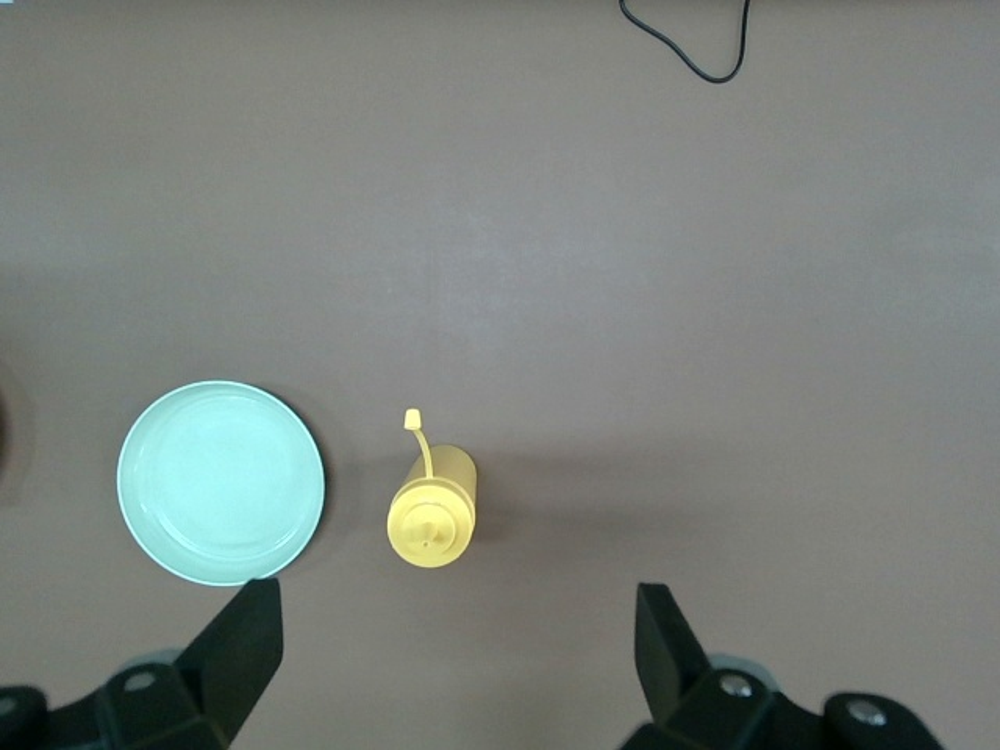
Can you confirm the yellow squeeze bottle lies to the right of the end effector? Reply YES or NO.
NO.

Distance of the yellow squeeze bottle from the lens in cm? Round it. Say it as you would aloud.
Forty-two centimetres.

